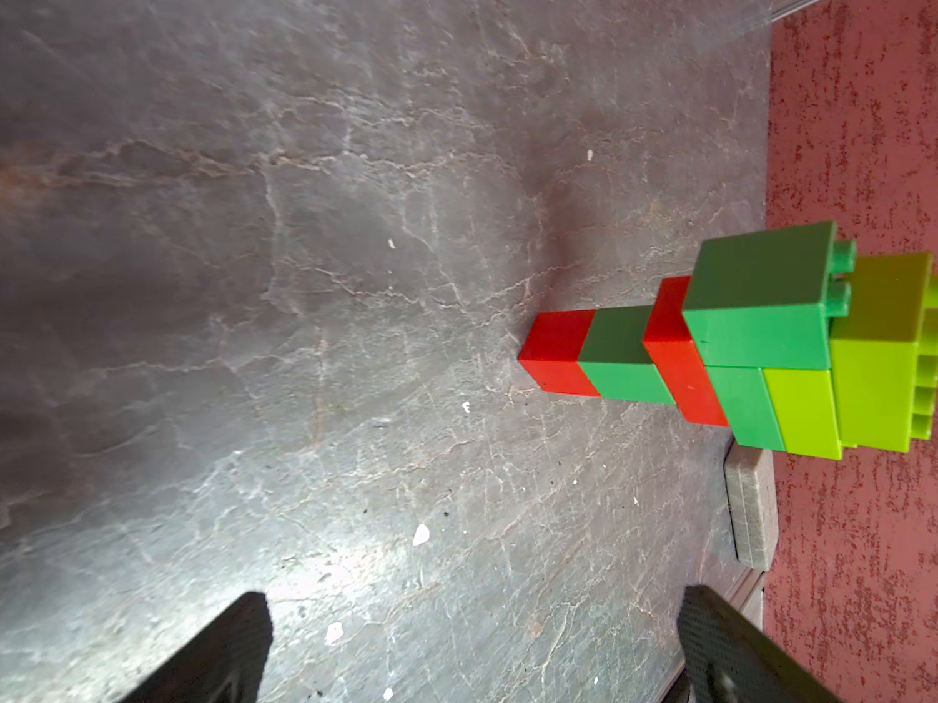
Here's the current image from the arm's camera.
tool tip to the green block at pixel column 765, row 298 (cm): 12.1
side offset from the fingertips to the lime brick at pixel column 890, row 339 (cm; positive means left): -12.0
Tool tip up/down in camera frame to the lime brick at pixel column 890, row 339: up
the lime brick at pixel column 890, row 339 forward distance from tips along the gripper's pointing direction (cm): 5.0
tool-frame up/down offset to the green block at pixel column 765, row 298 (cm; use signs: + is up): 4.8
